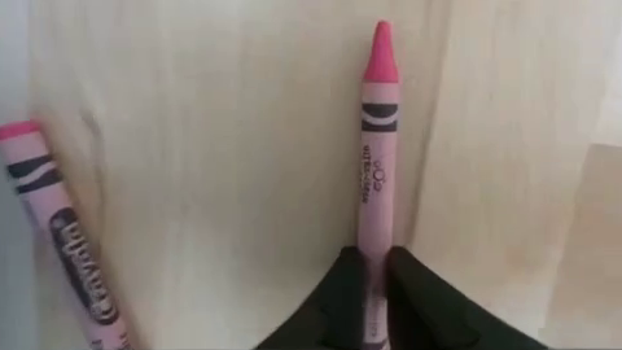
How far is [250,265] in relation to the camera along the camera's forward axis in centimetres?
10.6

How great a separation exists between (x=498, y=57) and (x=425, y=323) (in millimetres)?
69

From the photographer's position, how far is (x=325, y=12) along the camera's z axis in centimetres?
9.6

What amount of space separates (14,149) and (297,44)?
63 mm

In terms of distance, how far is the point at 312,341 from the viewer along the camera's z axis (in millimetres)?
60

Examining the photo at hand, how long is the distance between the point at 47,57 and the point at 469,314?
0.10 metres

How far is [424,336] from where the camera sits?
7.1cm

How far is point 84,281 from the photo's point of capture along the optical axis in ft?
0.31

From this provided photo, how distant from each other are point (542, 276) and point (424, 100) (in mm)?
63

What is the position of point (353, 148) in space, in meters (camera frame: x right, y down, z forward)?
(0.010, -0.006, 0.102)

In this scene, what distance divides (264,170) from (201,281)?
0.03m

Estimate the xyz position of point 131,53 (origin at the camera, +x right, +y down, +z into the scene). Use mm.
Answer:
(-38, -26, 94)

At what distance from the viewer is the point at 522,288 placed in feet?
0.38

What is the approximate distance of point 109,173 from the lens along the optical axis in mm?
97

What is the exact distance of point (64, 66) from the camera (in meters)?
0.09

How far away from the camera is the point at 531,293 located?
117 millimetres

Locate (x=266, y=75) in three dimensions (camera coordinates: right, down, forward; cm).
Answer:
(-1.0, -2.3, 9.8)

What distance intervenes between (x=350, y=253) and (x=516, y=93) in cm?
5.9
